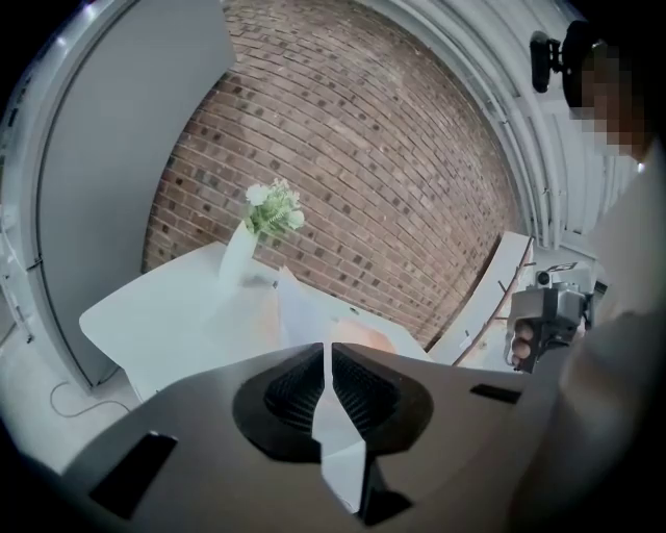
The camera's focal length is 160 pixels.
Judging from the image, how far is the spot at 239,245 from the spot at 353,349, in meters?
0.383
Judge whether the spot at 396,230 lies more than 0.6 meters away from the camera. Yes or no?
yes
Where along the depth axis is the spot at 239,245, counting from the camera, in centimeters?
36.8
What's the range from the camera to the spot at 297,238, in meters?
0.677
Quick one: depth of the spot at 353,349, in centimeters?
9.3
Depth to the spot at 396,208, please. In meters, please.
0.730
